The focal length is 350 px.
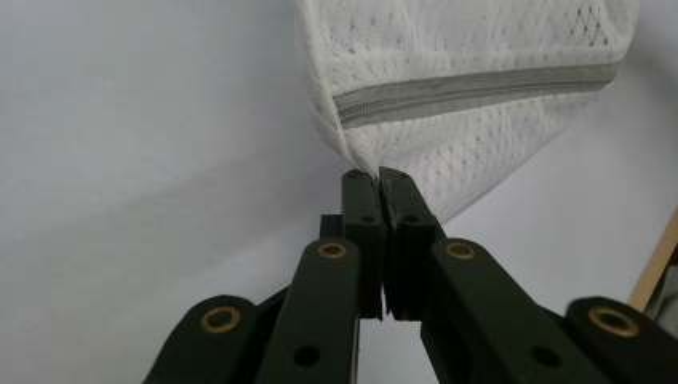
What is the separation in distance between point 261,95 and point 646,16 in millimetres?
381

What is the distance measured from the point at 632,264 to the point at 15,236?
0.308 metres

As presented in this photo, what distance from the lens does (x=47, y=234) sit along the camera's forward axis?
10.6cm

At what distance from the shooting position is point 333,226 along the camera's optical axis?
9.3 centimetres

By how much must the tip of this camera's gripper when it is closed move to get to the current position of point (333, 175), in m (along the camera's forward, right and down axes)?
(0.036, -0.012, -0.009)

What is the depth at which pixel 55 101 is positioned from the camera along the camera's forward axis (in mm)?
115

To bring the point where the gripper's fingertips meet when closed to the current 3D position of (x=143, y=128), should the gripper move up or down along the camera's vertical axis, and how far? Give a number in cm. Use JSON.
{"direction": "up", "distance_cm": 2.5}

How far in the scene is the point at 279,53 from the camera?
154 millimetres

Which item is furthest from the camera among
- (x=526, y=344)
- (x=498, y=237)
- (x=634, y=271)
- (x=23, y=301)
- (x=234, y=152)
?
(x=634, y=271)

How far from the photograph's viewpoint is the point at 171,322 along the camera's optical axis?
0.113m

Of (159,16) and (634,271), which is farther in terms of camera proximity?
(634,271)

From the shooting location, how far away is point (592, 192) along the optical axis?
8.67 inches

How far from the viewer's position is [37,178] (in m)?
0.108

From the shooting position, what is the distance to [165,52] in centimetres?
13.4

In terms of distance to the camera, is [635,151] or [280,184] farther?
[635,151]

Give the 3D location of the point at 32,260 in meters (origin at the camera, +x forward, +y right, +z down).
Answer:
(0.103, -0.092, 0.020)

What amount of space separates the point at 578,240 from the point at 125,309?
230 mm

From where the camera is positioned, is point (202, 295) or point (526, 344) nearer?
point (526, 344)

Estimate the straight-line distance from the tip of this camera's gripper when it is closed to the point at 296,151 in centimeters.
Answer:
4.7

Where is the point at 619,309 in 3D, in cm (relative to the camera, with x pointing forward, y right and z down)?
(5.8, 4.7, 2.0)

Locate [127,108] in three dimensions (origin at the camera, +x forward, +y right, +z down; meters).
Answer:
(0.123, -0.076, -0.030)

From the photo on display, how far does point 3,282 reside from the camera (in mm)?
100

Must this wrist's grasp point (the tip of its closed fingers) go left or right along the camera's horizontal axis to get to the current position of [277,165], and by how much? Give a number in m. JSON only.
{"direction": "left", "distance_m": 0.035}

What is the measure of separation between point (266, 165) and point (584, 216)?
196 millimetres

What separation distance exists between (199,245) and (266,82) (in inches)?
2.85

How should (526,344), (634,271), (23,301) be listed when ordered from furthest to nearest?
(634,271), (23,301), (526,344)
